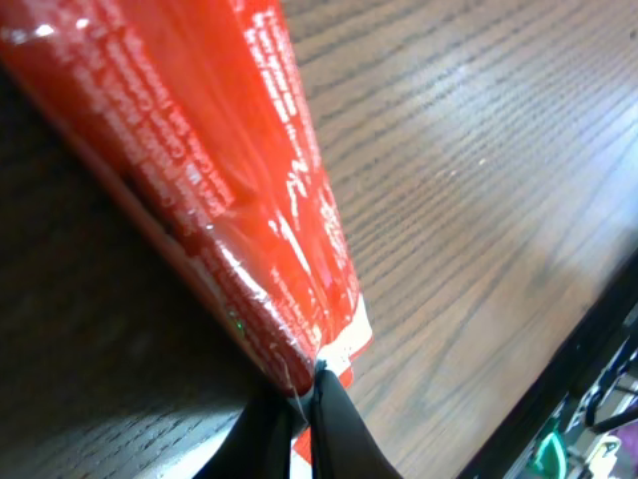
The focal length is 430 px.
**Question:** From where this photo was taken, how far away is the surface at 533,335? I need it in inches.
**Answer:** 10.2 inches

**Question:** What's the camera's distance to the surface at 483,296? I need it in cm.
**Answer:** 16.7 centimetres

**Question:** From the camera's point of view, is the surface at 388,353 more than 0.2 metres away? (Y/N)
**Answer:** N

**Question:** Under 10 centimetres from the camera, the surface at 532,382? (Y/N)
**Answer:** N

